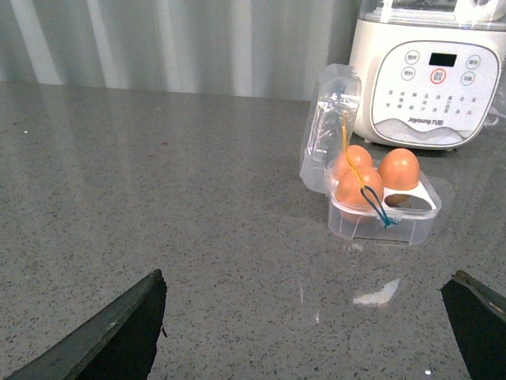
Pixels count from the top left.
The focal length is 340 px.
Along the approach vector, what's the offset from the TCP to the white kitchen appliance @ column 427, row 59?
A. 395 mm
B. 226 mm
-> A
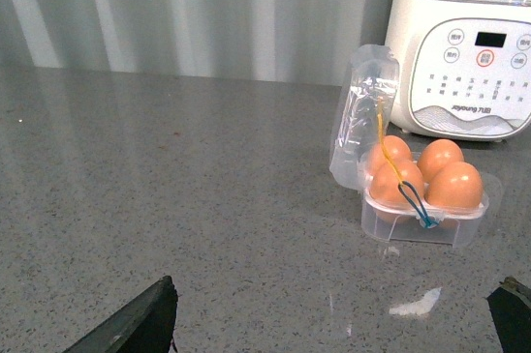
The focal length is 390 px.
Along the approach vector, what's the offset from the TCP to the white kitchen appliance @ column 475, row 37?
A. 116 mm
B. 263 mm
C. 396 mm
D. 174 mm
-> C
